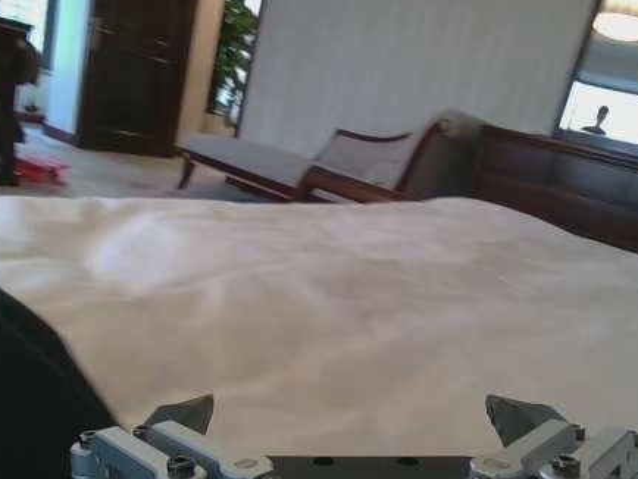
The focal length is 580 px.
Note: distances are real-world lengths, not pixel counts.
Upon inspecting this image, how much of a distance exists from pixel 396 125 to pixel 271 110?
106.9 centimetres

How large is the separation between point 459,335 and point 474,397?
9.6 centimetres

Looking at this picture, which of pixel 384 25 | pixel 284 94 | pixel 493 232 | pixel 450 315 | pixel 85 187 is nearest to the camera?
pixel 450 315

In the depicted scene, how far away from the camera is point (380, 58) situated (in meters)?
3.872

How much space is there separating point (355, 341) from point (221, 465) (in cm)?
27.3

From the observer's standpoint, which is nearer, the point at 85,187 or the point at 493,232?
the point at 493,232

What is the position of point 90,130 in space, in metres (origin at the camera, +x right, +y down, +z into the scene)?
(-1.750, -0.836, 4.469)

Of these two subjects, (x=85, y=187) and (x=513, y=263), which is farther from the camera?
(x=85, y=187)

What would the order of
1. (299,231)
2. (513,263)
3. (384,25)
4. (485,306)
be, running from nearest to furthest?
(485,306)
(299,231)
(513,263)
(384,25)

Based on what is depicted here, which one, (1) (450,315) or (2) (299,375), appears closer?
(2) (299,375)

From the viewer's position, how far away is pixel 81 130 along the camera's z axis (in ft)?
14.486

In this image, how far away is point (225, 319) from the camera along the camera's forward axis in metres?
0.373

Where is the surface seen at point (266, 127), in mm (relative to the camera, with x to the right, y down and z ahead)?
(-396, -852, 4448)

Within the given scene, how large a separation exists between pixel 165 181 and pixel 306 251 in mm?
3726

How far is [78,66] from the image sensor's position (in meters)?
4.281

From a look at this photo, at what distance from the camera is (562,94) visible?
3205 millimetres

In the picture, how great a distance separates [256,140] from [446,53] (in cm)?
160.0

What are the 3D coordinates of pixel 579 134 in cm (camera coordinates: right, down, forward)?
(141.7, -57.0, 314.0)

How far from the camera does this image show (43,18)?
14.029 feet

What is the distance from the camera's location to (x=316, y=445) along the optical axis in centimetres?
27.7

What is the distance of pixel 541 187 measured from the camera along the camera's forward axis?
283.1 centimetres

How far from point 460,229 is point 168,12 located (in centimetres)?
437.2

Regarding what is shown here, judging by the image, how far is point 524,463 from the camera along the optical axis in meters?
0.127
